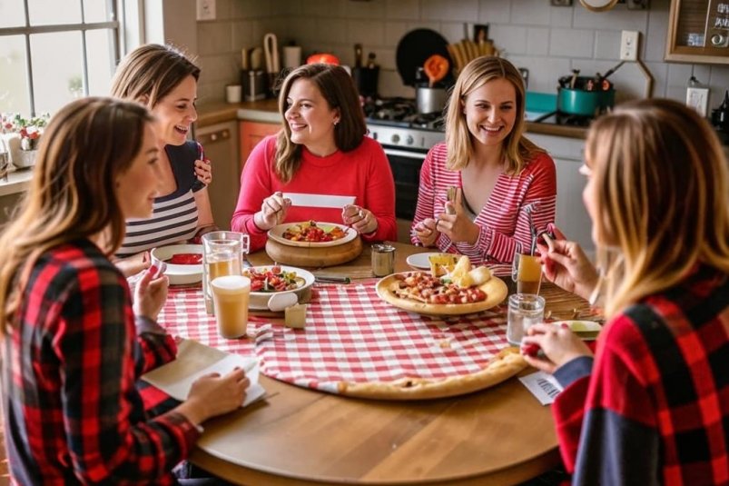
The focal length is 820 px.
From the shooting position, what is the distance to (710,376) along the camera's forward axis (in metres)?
1.27

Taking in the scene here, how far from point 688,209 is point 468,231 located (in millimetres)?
1153

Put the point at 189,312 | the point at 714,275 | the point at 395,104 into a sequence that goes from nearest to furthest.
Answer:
1. the point at 714,275
2. the point at 189,312
3. the point at 395,104

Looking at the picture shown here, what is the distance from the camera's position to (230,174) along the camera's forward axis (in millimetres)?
4340

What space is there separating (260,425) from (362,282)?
0.79m

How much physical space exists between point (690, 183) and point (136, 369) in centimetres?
104

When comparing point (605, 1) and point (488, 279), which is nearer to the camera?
point (488, 279)

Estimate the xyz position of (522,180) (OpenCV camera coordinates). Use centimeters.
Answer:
(51, -20, 262)

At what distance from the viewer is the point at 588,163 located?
4.53ft

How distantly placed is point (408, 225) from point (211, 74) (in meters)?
1.38

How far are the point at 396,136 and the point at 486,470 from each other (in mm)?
2793

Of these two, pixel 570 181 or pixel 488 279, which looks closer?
pixel 488 279

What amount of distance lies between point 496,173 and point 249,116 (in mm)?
1948

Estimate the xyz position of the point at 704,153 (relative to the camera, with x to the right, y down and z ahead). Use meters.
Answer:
(0.53, -0.14, 1.27)

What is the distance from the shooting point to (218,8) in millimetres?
4363

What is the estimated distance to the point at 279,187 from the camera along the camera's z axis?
278 cm

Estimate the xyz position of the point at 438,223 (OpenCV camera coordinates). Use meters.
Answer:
(0.22, -0.06, 2.41)

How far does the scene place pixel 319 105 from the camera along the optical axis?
274cm

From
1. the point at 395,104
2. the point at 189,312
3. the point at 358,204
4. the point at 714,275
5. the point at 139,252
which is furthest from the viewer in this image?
the point at 395,104

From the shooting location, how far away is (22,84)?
3523 mm

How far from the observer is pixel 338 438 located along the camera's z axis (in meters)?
1.42

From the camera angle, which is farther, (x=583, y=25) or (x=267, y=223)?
(x=583, y=25)

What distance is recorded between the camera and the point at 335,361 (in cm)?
170
